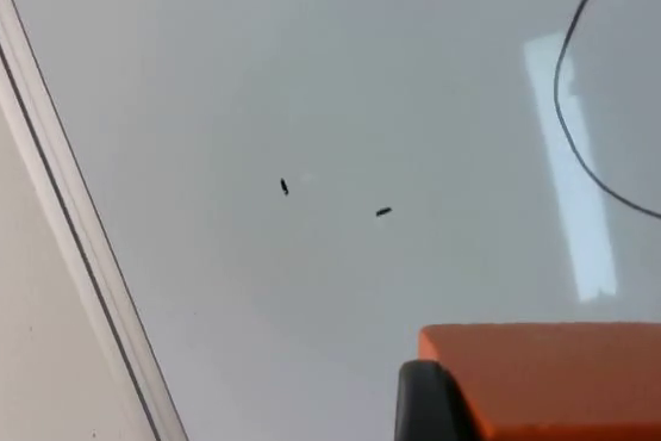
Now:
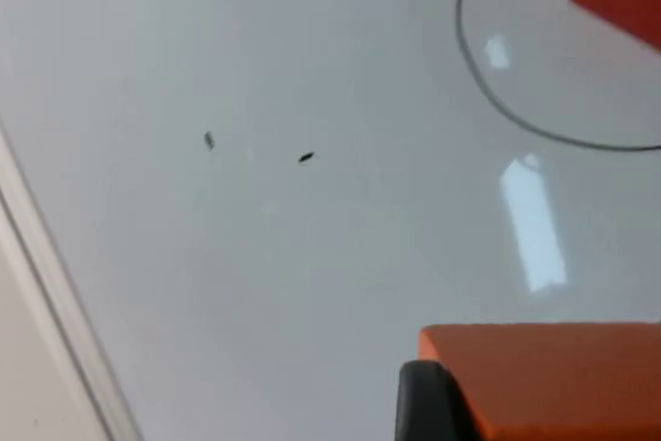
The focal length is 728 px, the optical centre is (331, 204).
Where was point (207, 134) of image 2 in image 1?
[282, 180]
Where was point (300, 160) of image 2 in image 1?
[376, 214]
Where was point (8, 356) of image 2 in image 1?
[63, 382]
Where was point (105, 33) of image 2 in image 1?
[186, 66]
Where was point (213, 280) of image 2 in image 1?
[273, 326]
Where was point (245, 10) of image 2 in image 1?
[332, 52]
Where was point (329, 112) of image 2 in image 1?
[409, 165]
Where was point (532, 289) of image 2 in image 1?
hidden
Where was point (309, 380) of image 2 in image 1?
[361, 435]
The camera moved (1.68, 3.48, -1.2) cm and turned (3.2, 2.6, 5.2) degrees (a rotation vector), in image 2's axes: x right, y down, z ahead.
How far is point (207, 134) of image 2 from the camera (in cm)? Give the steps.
Same point in image 1: (282, 180)
Lens distortion: small
Corrected for the turn = (282, 180) rotated by (-3.2, -2.6, -5.2) degrees = (249, 227)
Disparity in y = 227 - 134 = 93 px
Pixels from centre = 227 - 204 = 23 px
Depth = (focal length × move down - pixels from centre × move ahead) / disparity = (728 × 3.48 - 23 × (-1.2)) / 93 = (2533.44 - (-27.6)) / 93 = 2561.04 / 93 = 27.5 cm
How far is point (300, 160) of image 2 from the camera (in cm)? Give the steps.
Same point in image 1: (376, 214)
Lens distortion: small
Corrected for the turn = (376, 214) rotated by (-3.2, -2.6, -5.2) degrees = (346, 252)
Disparity in y = 252 - 160 = 92 px
Pixels from centre = 252 - 204 = 48 px
Depth = (focal length × move down - pixels from centre × move ahead) / disparity = (728 × 3.48 - 48 × (-1.2)) / 92 = (2533.44 - (-57.6)) / 92 = 2591.04 / 92 = 28.2 cm
